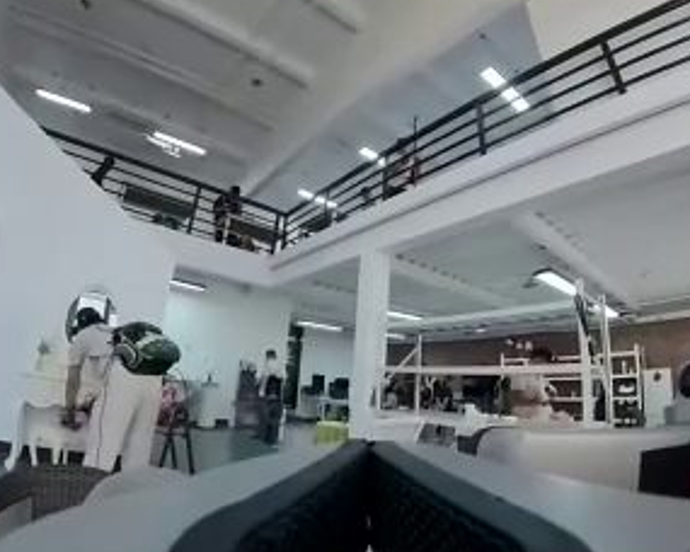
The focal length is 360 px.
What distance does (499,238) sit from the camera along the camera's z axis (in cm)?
392.3

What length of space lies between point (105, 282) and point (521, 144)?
3.74 m

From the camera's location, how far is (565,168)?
2.33 metres

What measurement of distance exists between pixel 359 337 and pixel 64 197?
313.9cm

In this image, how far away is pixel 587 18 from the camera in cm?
248.6

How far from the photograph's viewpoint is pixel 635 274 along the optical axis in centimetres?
436.6

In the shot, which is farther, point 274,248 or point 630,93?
point 274,248

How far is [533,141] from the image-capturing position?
8.231 feet

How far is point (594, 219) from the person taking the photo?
3.16 metres

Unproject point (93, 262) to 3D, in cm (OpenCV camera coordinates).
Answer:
(-226.4, -10.4, 294.8)

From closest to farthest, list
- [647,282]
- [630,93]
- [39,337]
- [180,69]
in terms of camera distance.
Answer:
1. [630,93]
2. [39,337]
3. [647,282]
4. [180,69]

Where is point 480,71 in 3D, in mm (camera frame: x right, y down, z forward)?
(2302, -3504, 5497)

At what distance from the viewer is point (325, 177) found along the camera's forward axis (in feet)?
29.66

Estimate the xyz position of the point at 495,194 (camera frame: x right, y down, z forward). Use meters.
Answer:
(1.217, -0.657, 2.787)

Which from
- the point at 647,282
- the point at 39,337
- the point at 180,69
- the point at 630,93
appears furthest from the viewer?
the point at 180,69

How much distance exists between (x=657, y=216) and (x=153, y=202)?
255.47 inches

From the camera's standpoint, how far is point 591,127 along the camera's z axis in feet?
7.00

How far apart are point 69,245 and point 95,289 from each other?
17.89 inches

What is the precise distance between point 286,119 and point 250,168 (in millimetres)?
1627

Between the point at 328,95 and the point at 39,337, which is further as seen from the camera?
the point at 328,95

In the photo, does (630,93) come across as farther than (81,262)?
No

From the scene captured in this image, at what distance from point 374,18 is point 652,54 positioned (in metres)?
4.28

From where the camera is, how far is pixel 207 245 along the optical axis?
16.860 ft
